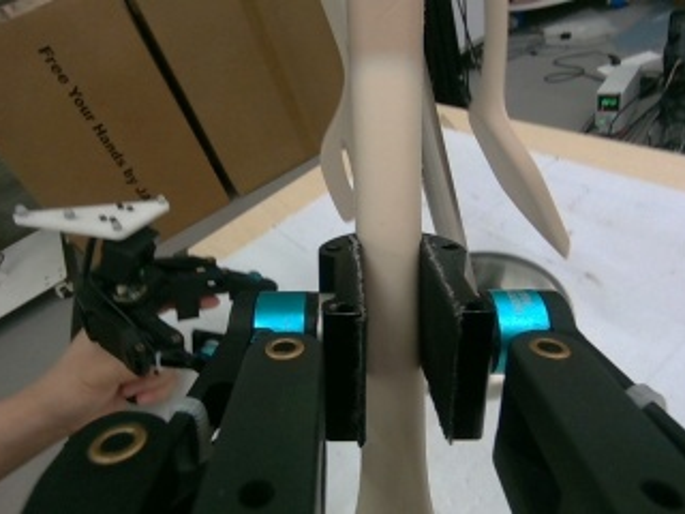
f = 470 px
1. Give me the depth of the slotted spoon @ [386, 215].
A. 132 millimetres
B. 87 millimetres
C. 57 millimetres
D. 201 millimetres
B
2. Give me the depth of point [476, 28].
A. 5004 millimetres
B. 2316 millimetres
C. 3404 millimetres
B
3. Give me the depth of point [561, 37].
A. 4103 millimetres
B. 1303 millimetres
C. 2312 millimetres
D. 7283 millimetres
C
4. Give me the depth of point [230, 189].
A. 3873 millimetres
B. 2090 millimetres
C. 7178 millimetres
B
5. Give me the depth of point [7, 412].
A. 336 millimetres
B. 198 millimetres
A
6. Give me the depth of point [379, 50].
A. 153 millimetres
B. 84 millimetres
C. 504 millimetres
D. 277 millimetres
B
